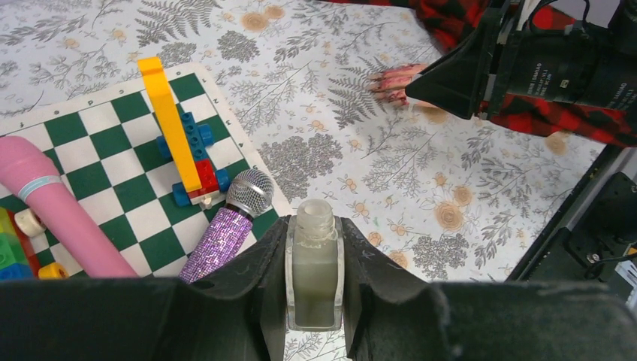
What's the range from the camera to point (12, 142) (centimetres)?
About 32.4 centimetres from the camera.
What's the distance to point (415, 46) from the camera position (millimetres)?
It's 555 millimetres away.
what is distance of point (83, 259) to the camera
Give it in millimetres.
About 306 millimetres.
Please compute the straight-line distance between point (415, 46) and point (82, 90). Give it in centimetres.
About 50.4 centimetres.
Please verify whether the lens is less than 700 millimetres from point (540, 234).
Yes.
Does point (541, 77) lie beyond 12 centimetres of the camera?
Yes.
